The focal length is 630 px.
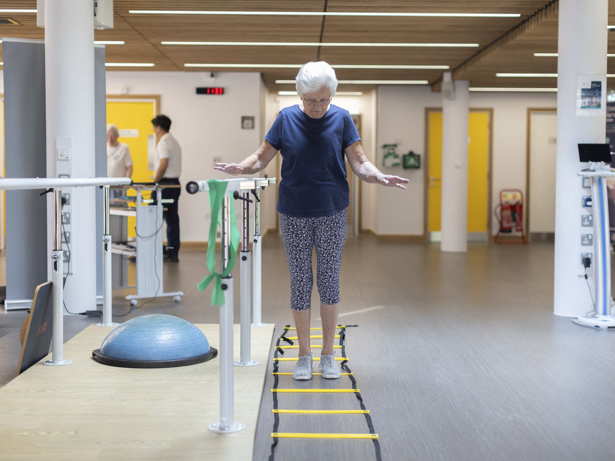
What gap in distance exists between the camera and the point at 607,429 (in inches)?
94.6

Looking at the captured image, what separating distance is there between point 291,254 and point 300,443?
0.96m

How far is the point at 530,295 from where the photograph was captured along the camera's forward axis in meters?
5.53

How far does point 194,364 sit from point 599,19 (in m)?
3.80

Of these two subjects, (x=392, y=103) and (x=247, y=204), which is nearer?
(x=247, y=204)

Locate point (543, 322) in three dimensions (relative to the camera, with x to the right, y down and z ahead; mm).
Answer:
(1656, 645, 4396)

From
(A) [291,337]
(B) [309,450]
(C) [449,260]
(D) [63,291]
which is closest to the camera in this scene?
(B) [309,450]

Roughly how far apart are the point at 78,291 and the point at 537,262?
577 centimetres

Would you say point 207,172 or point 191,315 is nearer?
point 191,315

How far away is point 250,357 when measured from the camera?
3.07 meters

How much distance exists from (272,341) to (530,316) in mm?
2027

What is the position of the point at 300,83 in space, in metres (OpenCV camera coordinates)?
(-0.03, -0.63, 2.69)

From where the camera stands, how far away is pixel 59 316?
2910mm

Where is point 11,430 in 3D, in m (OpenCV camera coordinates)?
(-1.03, 0.69, 2.19)

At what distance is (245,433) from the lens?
218 cm

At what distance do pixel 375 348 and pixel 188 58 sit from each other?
6002mm

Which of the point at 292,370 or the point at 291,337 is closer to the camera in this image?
the point at 292,370

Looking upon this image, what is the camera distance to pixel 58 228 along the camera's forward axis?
9.52 feet

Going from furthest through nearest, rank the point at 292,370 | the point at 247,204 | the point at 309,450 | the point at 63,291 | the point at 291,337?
the point at 63,291 → the point at 291,337 → the point at 292,370 → the point at 247,204 → the point at 309,450

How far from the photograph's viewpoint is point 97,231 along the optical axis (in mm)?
4999

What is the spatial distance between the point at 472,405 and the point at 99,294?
3.42m

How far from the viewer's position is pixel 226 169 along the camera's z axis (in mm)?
2605

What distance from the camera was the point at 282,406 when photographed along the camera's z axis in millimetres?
2640
